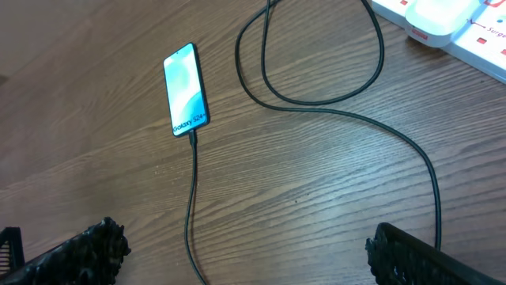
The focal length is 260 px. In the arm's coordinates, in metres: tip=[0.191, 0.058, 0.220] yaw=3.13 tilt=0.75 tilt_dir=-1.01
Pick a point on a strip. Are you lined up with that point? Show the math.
Strip: at (481, 40)
Where the gripper would land if it went straight down: (341, 204)
Gap right in the picture ≈ 0.140 m
Gap up in the picture ≈ 0.156 m
Picture right, in the arm's axes = (cos(yaw), sin(yaw)) = (cos(3.13), sin(3.13)) = (-1.000, 0.012)
Picture up, in the arm's axes = (-sin(yaw), cos(yaw)) = (-0.012, -1.000)
Move = gap right × picture right + gap up × picture up = 0.140 × (-1.000, 0.012) + 0.156 × (-0.012, -1.000) = (-0.142, -0.154) m
Target = tip + move = (0.191, 0.058) + (-0.142, -0.154) = (0.049, -0.096) m
Length of the move = √((-0.142)² + (-0.154)²) = 0.209 m
Lined up (within 0.02 m)? 0.209 ≥ 0.02, so no
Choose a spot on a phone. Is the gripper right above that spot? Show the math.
Phone: at (186, 89)
Where the gripper would land if it went straight down: (341, 204)
Gap right in the picture ≈ -0.241 m
Gap up in the picture ≈ 0.182 m
Picture right, in the arm's axes = (cos(yaw), sin(yaw)) = (cos(3.13), sin(3.13)) = (-1.000, 0.012)
Picture up, in the arm's axes = (-sin(yaw), cos(yaw)) = (-0.012, -1.000)
Move = gap right × picture right + gap up × picture up = -0.241 × (-1.000, 0.012) + 0.182 × (-0.012, -1.000) = (0.239, -0.185) m
Target = tip + move = (0.191, 0.058) + (0.239, -0.185) = (0.430, -0.127) m
Length of the move = √(0.239² + (-0.185)²) = 0.302 m
Lined up (within 0.02 m)? 0.302 ≥ 0.02, so no
